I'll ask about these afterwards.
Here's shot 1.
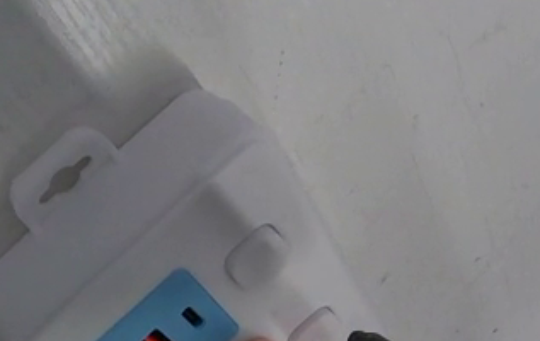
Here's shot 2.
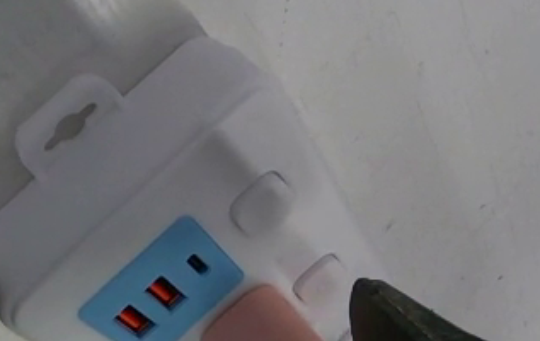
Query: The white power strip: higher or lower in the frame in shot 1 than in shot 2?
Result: Lower.
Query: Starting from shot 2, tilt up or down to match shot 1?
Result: Up.
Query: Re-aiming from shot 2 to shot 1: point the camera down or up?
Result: Up.
